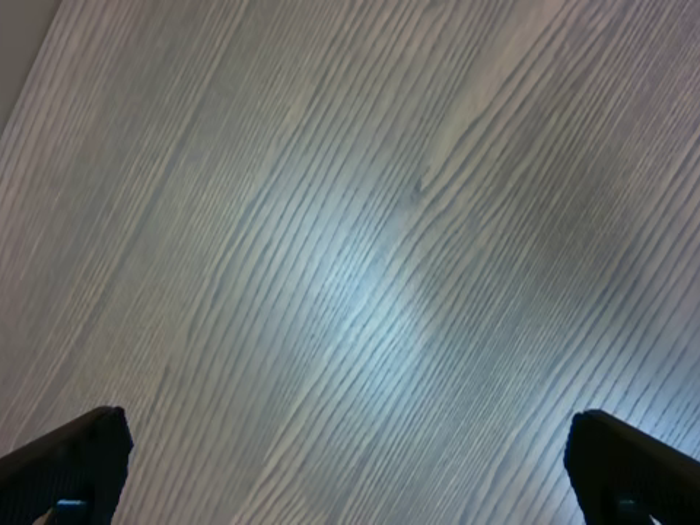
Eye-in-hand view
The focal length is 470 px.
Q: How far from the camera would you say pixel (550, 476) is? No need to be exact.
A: 38 centimeters
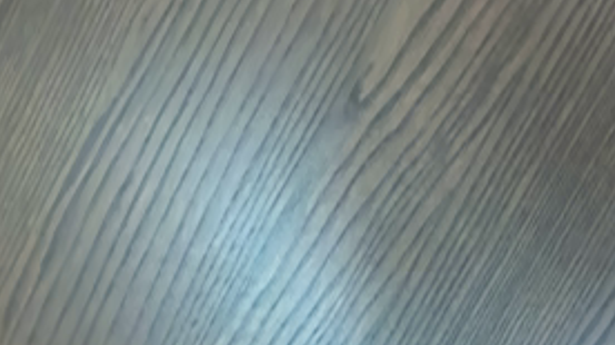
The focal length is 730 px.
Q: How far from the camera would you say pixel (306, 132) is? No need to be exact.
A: 40 centimeters
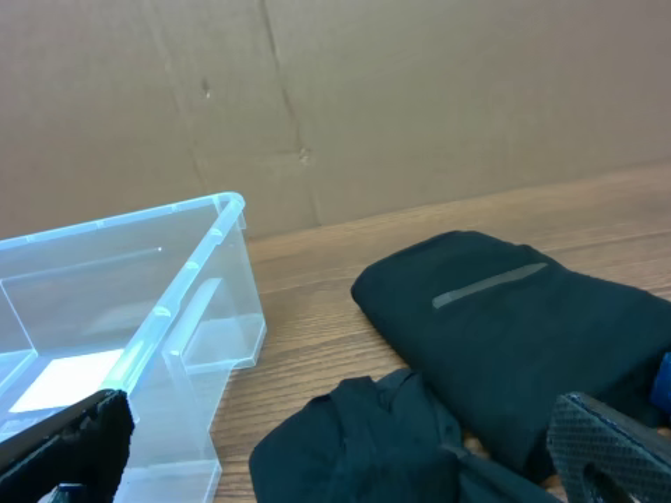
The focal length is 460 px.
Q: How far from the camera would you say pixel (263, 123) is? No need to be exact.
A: 60 centimeters
